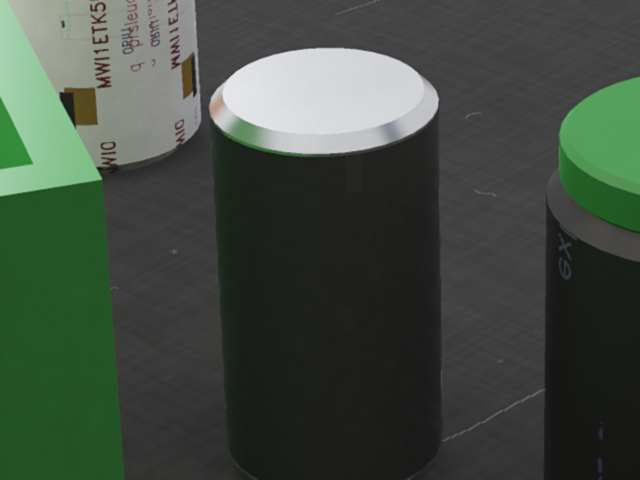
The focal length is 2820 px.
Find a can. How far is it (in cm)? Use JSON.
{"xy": [329, 266], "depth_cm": 80.1}
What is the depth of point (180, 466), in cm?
86.3
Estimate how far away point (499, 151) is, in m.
1.047
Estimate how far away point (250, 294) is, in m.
0.816
